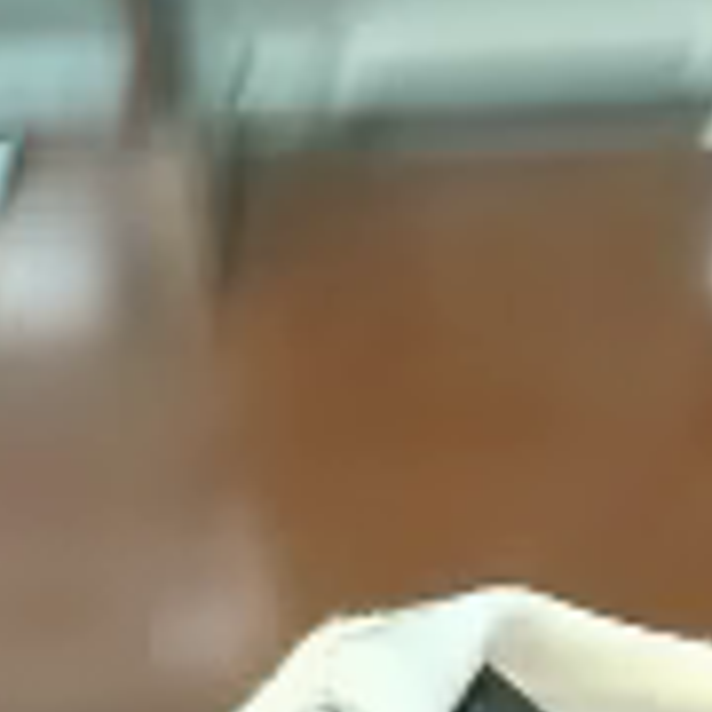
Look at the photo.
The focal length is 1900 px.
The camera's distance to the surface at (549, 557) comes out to 102.4 centimetres.
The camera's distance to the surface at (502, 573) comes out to 101.6 centimetres.
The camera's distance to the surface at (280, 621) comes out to 100.3 centimetres.
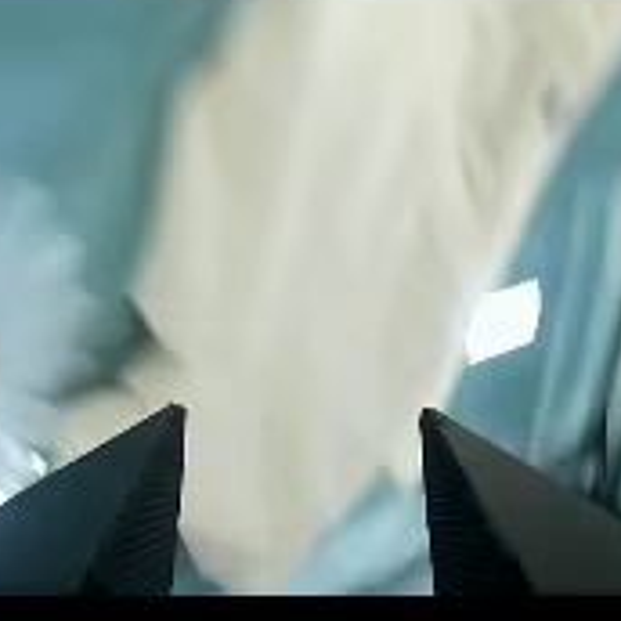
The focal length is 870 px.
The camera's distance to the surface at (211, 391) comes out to 34.2 centimetres.
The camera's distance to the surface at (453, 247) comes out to 46.8 centimetres.
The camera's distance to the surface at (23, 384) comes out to 27.1 centimetres.
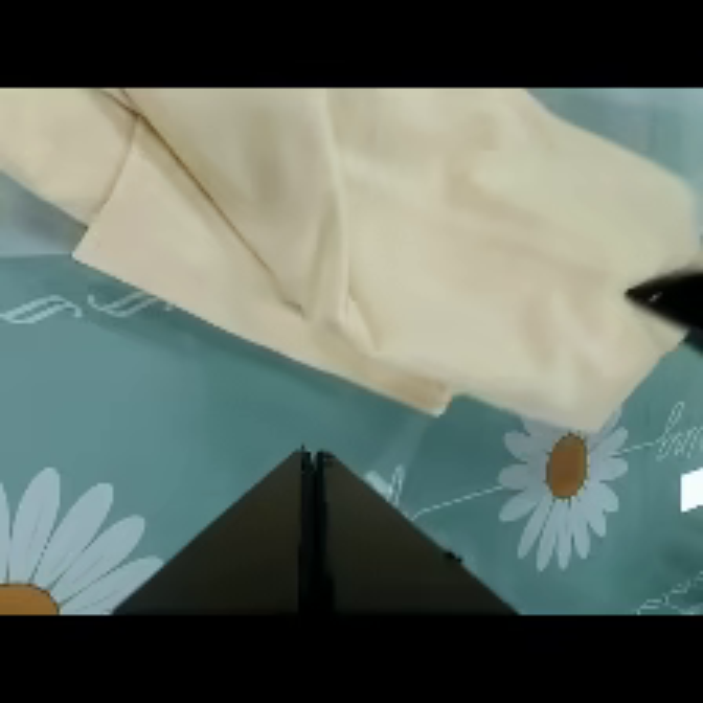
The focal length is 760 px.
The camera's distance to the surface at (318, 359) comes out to 32.8 centimetres.
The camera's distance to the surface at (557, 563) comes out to 43.7 centimetres.
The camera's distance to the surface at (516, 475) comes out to 41.0 centimetres.
